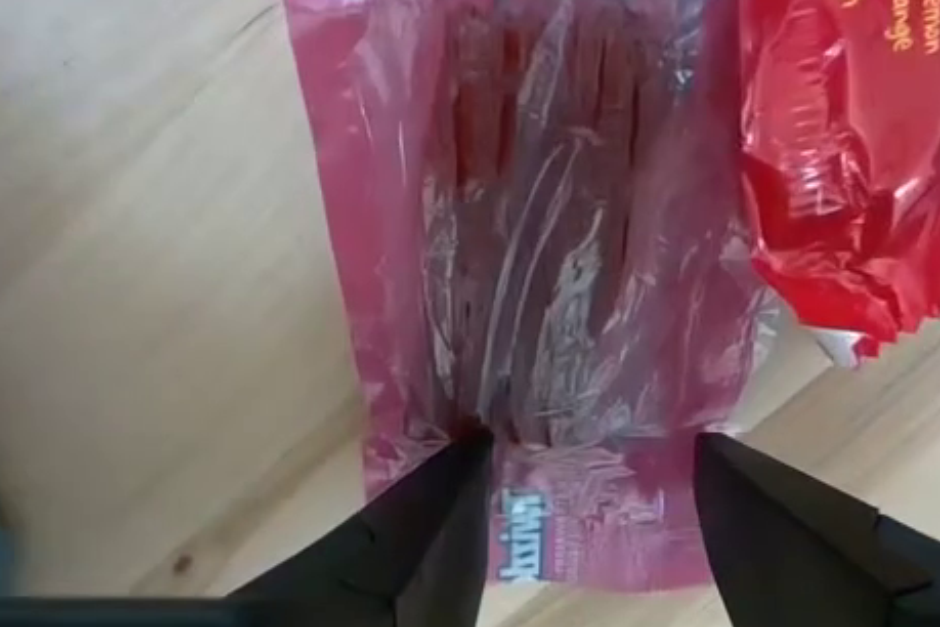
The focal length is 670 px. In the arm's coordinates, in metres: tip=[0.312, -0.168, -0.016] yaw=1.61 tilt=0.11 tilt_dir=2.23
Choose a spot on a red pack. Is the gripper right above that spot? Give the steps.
Red pack: at (916, 68)
Spot straight below the gripper: (589, 463)
Error right in the picture ≈ 0.035 m
Error up in the picture ≈ 0.059 m
Picture right, in the arm's axes = (cos(yaw), sin(yaw)) = (cos(1.61), sin(1.61)) = (-0.039, 0.999)
Picture up, in the arm's axes = (-sin(yaw), cos(yaw)) = (-0.999, -0.039)
Move = error right · picture right + error up · picture up = 0.035 · (-0.039, 0.999) + 0.059 · (-0.999, -0.039) = (-0.060, 0.033) m
New position = tip + move = (0.312, -0.168) + (-0.060, 0.033) = (0.252, -0.135) m
Distance to move = √((-0.060)² + 0.033²) = 0.068 m
Lined up (within 0.02 m)? 0.068 ≥ 0.02, so no
